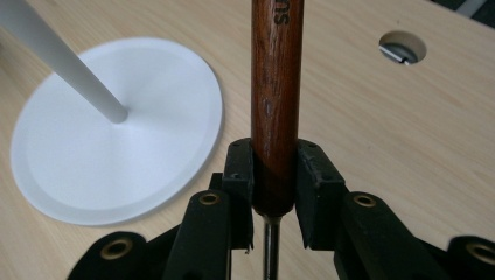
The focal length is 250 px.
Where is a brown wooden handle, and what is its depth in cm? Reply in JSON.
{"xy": [277, 14], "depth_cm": 7.8}
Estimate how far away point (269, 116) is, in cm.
8.5
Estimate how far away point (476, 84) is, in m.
0.249
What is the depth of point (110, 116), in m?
0.241
